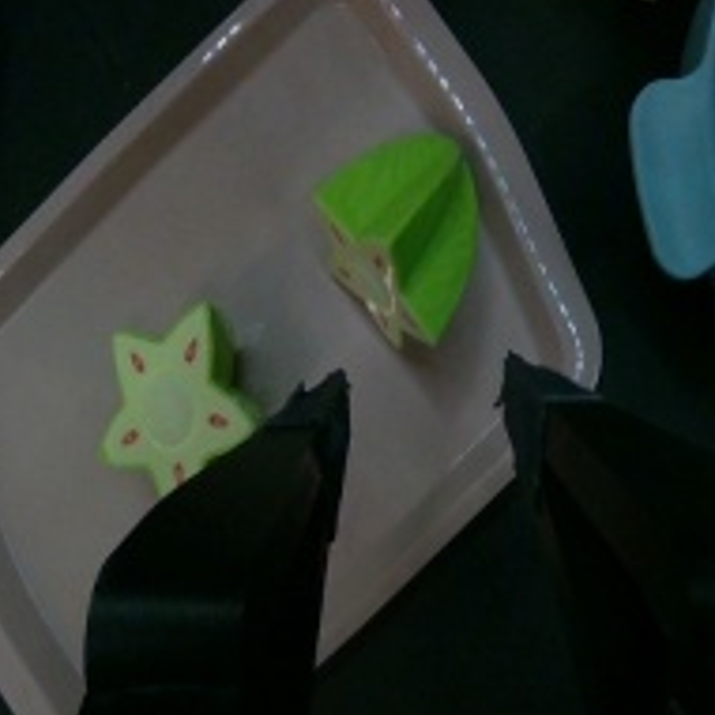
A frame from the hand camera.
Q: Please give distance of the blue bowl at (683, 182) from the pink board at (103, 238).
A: The pink board at (103, 238) lies at a distance from the blue bowl at (683, 182) of about 7.4 inches.
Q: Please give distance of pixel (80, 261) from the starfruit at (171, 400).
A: The starfruit at (171, 400) lies at a distance from pixel (80, 261) of about 2.7 inches.
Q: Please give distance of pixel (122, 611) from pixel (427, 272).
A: Pixel (427, 272) lies at a distance from pixel (122, 611) of about 4.6 inches.
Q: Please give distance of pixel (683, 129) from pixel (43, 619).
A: Pixel (43, 619) lies at a distance from pixel (683, 129) of about 9.3 inches.
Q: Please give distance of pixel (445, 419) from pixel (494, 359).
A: Pixel (494, 359) lies at a distance from pixel (445, 419) of about 0.9 inches.
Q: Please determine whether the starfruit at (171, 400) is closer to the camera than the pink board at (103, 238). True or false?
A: True.
